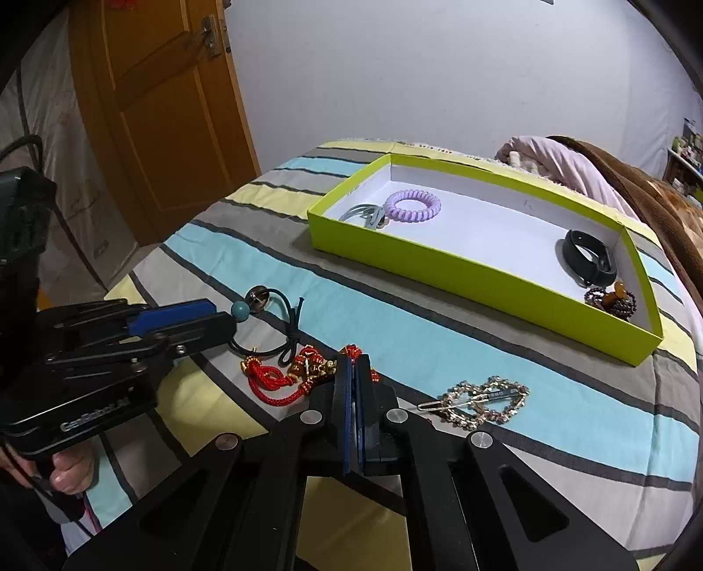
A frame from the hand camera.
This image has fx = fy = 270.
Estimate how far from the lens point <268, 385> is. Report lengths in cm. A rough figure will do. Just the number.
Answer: 14
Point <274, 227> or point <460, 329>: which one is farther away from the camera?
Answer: point <274, 227>
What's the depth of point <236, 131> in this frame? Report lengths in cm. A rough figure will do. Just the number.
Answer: 78
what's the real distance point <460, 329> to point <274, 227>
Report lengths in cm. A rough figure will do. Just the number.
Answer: 19
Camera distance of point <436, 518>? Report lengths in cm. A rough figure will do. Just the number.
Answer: 4
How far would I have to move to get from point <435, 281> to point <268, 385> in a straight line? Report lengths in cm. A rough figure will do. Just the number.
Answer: 12
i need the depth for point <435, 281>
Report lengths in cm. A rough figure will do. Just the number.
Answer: 17
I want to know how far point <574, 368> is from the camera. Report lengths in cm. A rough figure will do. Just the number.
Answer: 12
